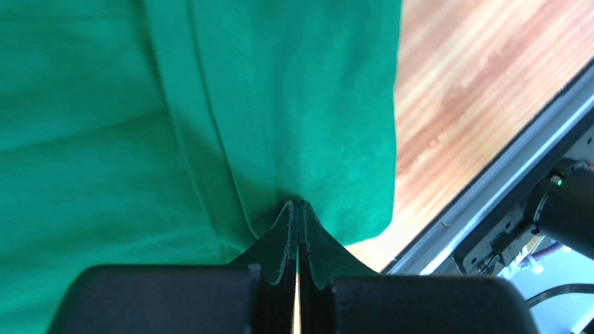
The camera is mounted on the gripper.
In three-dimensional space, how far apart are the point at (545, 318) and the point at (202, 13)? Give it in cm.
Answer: Best guess: 58.9 centimeters.
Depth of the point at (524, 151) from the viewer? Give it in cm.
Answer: About 25.4 centimeters.
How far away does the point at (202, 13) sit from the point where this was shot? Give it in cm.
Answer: 10.8 centimeters.
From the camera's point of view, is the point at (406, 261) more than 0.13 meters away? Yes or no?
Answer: Yes.
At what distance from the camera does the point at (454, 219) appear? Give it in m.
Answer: Somewhere near 0.258 meters.
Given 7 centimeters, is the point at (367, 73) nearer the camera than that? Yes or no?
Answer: No.
